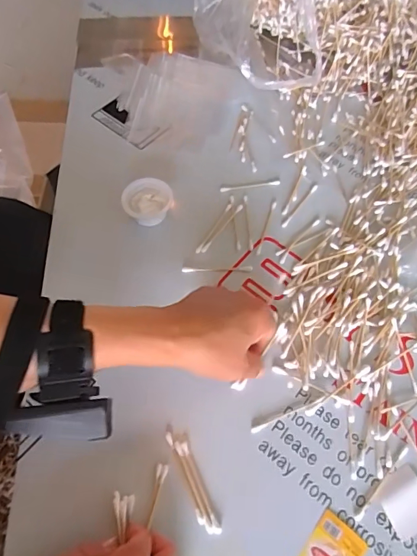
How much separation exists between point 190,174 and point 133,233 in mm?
104

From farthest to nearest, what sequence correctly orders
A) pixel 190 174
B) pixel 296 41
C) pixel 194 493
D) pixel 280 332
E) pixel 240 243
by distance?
pixel 296 41
pixel 190 174
pixel 240 243
pixel 280 332
pixel 194 493

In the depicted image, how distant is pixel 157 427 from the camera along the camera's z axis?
37.9 cm

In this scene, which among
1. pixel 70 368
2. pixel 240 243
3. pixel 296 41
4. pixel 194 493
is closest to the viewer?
pixel 70 368

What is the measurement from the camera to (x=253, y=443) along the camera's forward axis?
0.377 meters

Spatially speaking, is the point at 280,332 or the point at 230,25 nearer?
the point at 280,332

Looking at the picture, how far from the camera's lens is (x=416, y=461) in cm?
36.5

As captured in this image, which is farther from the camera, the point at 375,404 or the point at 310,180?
the point at 310,180

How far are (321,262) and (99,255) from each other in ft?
0.771

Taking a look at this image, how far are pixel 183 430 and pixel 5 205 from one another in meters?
0.300

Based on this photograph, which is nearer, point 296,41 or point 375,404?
point 375,404

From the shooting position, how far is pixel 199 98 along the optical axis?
1.811 feet

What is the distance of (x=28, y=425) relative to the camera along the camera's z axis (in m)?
0.306

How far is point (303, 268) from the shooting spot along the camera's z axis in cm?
44.2

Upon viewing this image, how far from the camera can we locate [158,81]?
1.831 ft

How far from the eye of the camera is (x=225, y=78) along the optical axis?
0.561 meters

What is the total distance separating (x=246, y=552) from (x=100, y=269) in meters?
0.285

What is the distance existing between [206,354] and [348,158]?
1.079 feet

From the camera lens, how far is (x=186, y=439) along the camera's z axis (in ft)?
1.239

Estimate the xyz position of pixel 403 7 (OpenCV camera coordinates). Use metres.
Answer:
(0.239, -0.331, 0.483)

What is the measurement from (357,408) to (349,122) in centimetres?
35.9

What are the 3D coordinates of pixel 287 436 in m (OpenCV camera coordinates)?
(0.069, 0.137, 0.378)

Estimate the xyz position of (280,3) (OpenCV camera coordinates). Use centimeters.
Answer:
(9.6, -36.5, 53.5)
